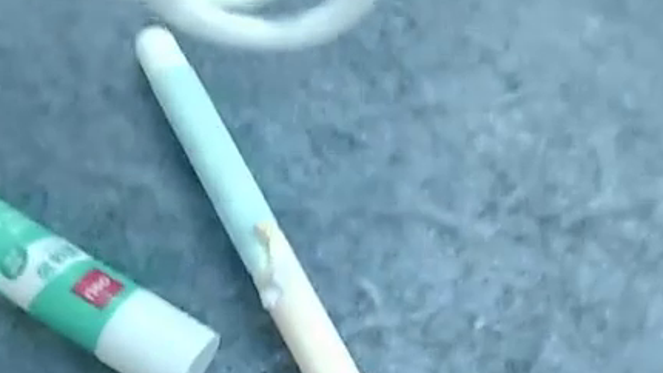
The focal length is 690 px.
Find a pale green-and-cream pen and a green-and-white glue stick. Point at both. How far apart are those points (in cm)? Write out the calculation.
Pale green-and-cream pen: pixel (275, 278), depth ≈ 16.9 cm
Green-and-white glue stick: pixel (53, 284), depth ≈ 16.0 cm
Gap in the image plane ≈ 5.0 cm
Depth gap = 16.9 − 16.0 = 0.9 cm
Distance = √(gap in the image plane² + depth gap²) = √(5.0² + 0.9²) = 5.1 cm
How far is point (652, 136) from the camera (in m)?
0.19
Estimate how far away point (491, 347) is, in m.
0.18
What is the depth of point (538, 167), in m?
0.18
